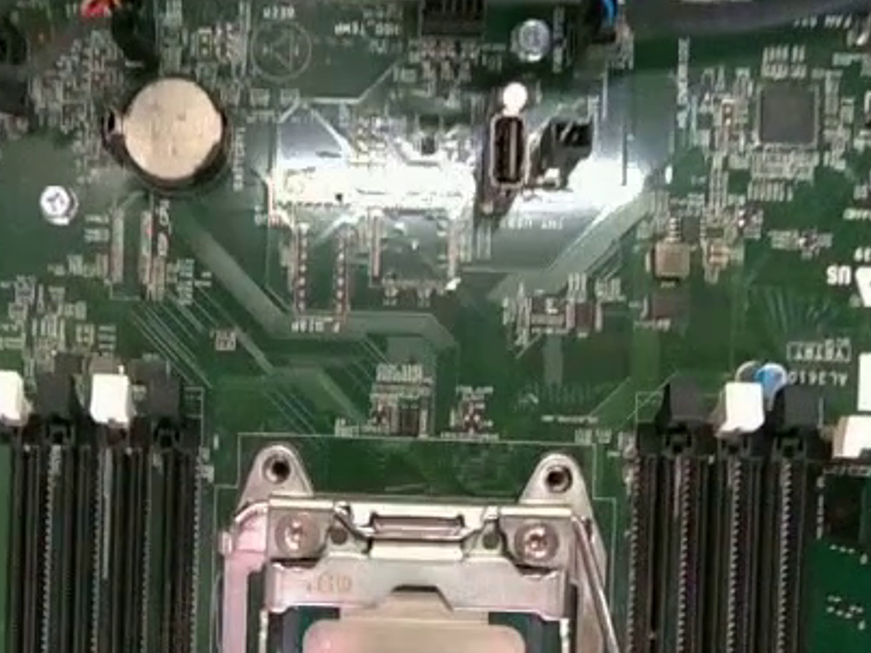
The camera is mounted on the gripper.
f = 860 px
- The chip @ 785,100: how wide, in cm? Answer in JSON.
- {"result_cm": 1.1}
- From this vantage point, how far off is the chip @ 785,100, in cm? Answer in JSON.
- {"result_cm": 17.0}
